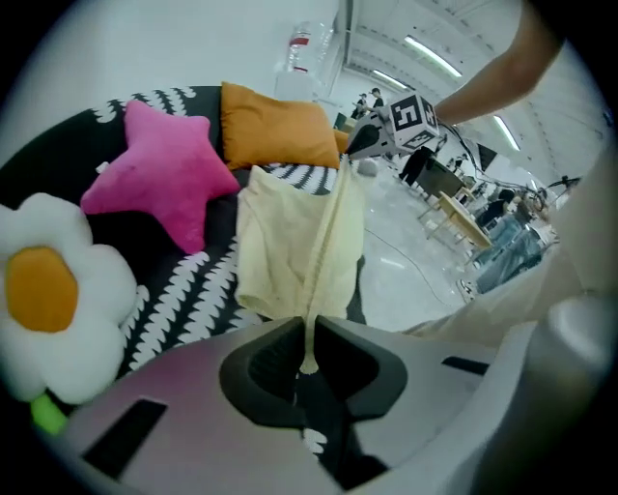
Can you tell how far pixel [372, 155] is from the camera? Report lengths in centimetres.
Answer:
27.1 centimetres.
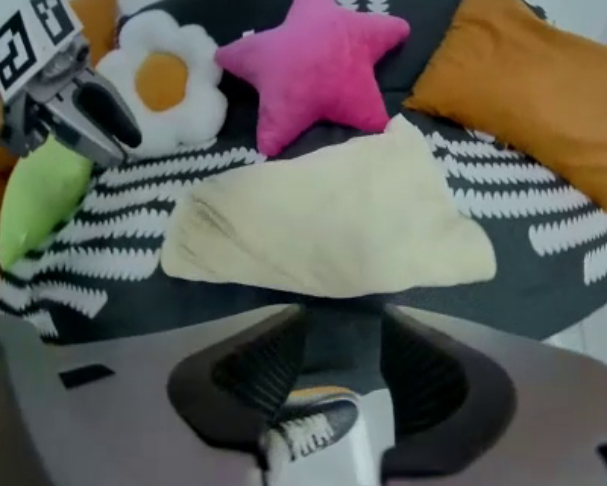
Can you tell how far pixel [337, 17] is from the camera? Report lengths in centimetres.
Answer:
27.0 centimetres.
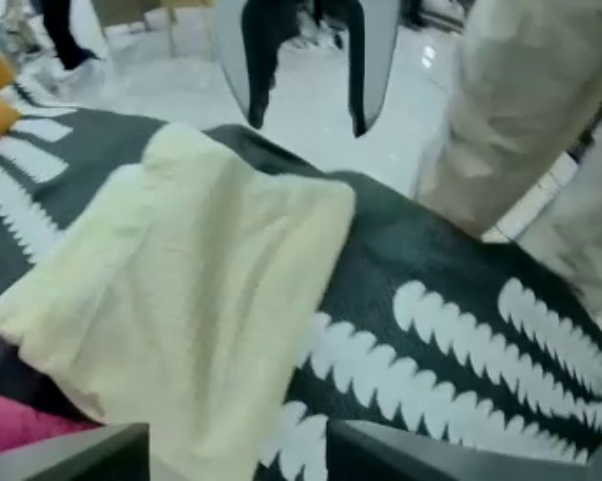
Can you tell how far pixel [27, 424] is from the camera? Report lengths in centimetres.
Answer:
8.4 centimetres.
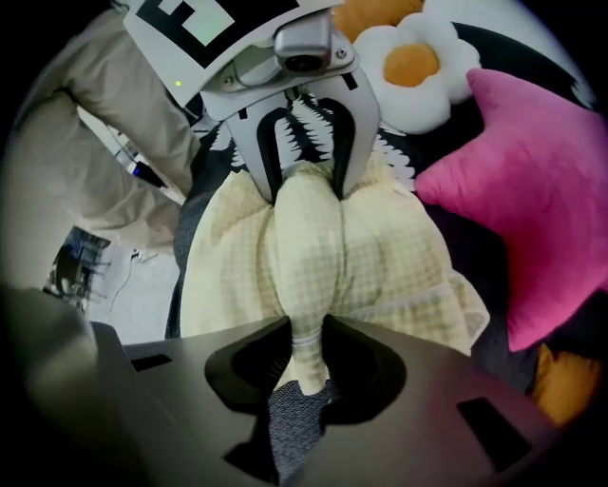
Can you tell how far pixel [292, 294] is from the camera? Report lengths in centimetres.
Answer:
10.4 centimetres.
